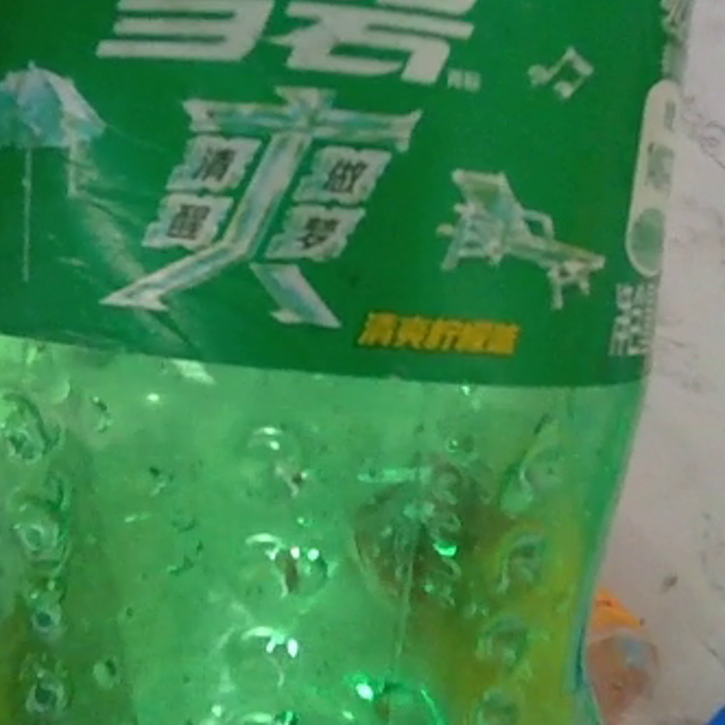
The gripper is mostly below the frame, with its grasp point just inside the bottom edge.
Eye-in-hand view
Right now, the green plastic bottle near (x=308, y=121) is sixty-six millimetres from the gripper tips.
